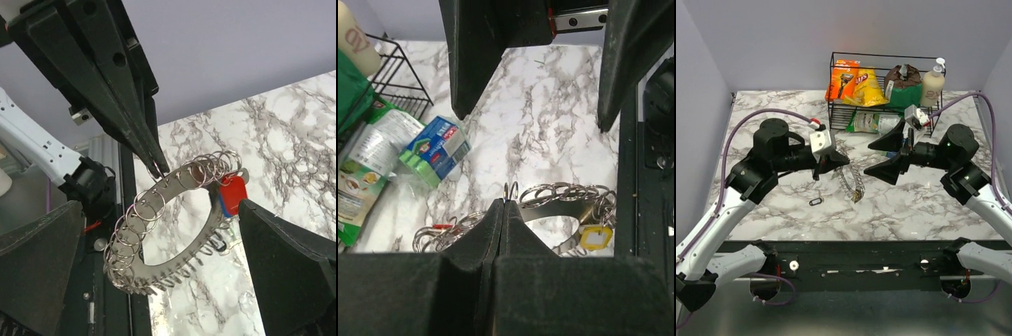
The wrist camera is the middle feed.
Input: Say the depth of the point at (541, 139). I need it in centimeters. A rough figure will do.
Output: ~58 cm
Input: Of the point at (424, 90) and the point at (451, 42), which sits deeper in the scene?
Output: the point at (424, 90)
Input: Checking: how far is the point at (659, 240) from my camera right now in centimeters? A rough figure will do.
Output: ~44 cm
